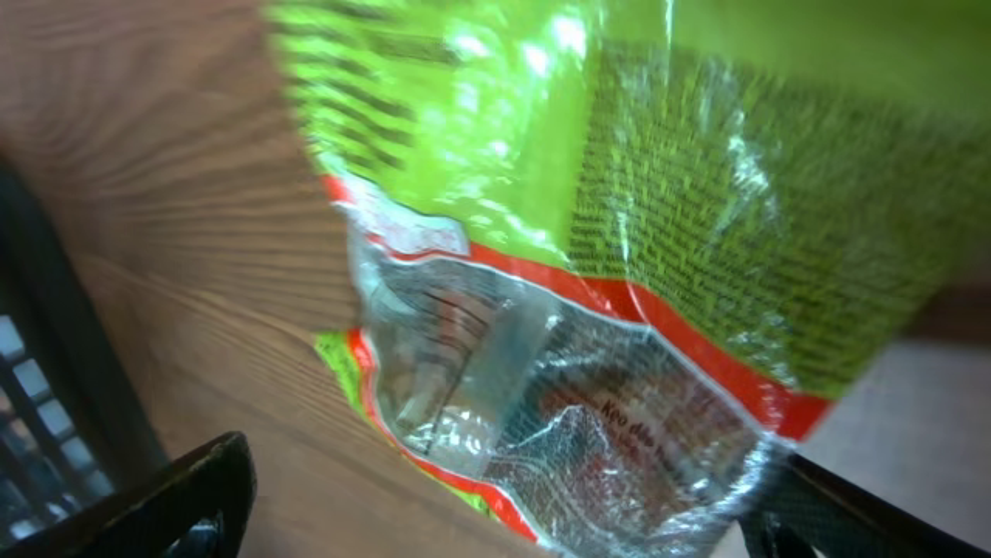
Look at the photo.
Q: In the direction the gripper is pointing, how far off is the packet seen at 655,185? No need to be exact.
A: 3 centimetres forward.
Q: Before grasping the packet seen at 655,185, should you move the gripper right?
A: Yes.
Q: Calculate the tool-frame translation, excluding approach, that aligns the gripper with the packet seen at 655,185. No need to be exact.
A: 3 centimetres right, 4 centimetres up.
